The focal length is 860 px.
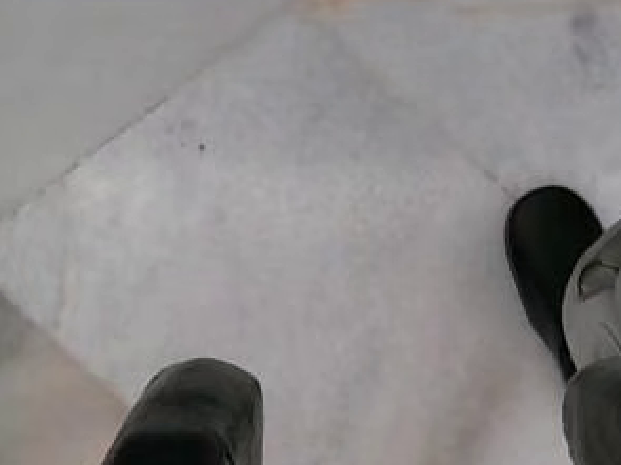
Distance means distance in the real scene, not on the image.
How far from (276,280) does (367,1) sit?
207 millimetres

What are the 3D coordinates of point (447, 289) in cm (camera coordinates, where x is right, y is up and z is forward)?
(10.0, -4.2, 61.1)

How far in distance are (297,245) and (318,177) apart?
5.1cm

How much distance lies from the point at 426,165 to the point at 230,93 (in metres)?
0.15

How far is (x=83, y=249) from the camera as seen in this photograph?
0.66 metres

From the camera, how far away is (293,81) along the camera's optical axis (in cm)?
62.8

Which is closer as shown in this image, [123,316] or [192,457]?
[192,457]

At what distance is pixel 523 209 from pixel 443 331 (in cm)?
10.3

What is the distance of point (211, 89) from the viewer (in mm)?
638

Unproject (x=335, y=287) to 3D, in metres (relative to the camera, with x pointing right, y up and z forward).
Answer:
(0.020, -0.042, 0.625)

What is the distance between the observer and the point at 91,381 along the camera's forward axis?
2.158 ft

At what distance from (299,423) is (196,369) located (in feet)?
1.80

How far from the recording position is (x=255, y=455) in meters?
0.09

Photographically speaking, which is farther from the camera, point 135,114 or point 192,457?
point 135,114

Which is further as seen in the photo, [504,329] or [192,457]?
[504,329]

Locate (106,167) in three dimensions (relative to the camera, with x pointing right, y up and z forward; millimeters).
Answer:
(-150, 46, 652)

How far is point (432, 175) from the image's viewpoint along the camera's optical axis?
2.011ft

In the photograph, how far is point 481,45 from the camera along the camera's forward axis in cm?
60.7

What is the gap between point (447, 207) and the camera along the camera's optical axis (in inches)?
24.06

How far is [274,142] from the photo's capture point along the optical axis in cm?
63.1

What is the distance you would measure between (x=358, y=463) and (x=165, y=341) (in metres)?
0.17
